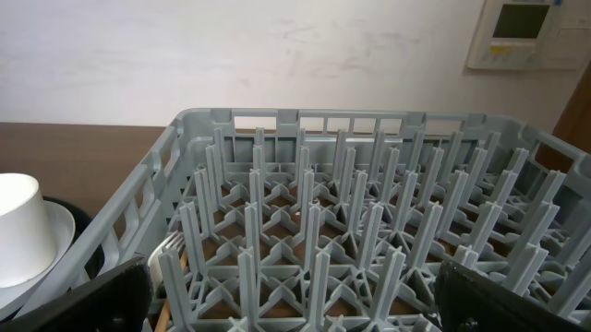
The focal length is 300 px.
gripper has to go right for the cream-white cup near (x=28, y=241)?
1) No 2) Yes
1)
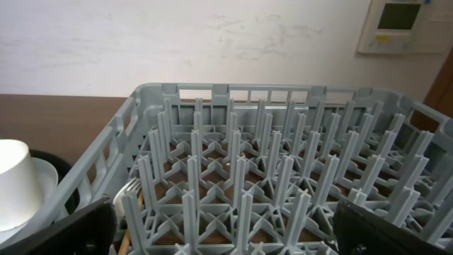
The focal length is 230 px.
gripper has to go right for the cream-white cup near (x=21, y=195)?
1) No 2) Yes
1)
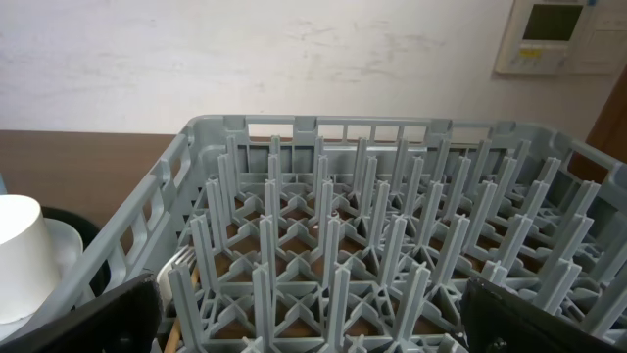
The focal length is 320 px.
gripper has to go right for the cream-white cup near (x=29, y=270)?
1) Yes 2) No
2)
